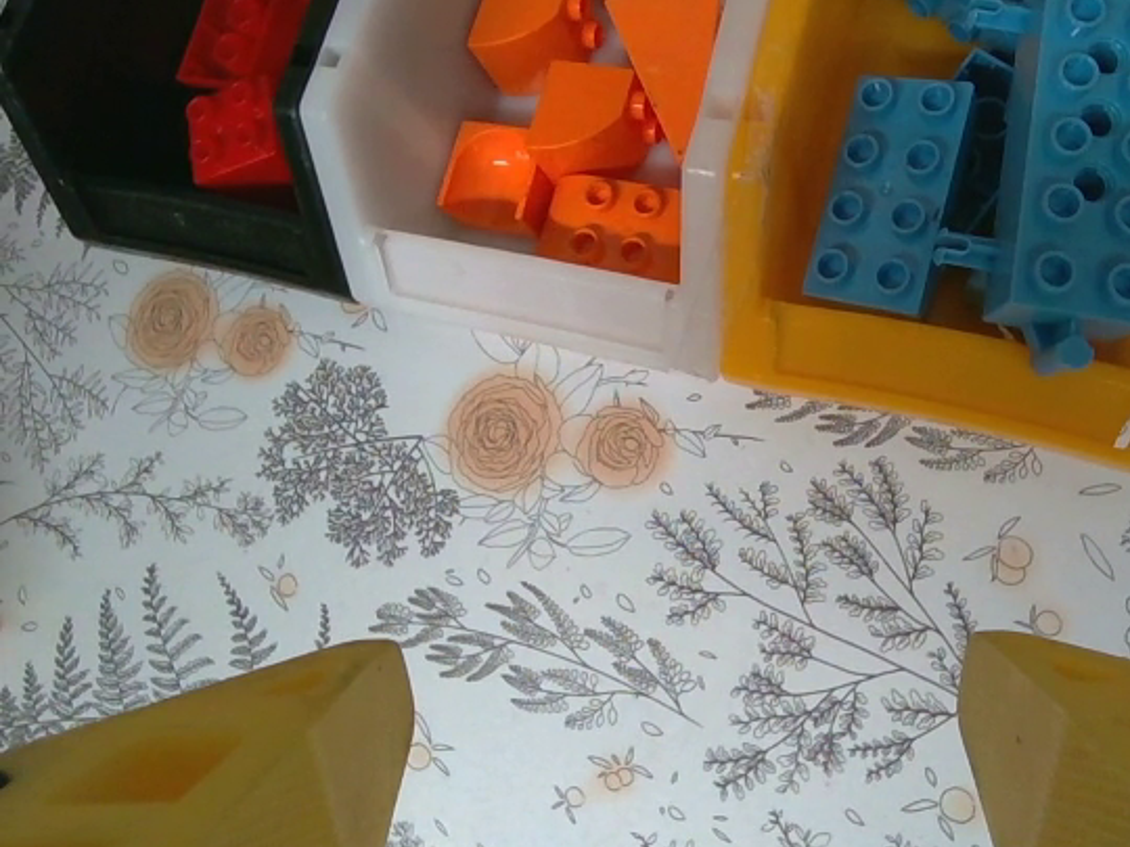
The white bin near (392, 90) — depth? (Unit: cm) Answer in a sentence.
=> The z-distance from the camera to the white bin near (392, 90) is 24.1cm.
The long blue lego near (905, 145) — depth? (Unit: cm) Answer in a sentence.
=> The z-distance from the camera to the long blue lego near (905, 145) is 21.4cm.
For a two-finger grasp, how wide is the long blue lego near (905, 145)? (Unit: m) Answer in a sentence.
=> The width across the long blue lego near (905, 145) works out to 0.032m.
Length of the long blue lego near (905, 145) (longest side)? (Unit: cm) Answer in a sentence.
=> Lengthwise, the long blue lego near (905, 145) comes in at around 6.3cm.
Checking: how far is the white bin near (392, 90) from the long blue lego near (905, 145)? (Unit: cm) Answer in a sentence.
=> Taking depth into account, the white bin near (392, 90) and the long blue lego near (905, 145) are 14.9cm apart.
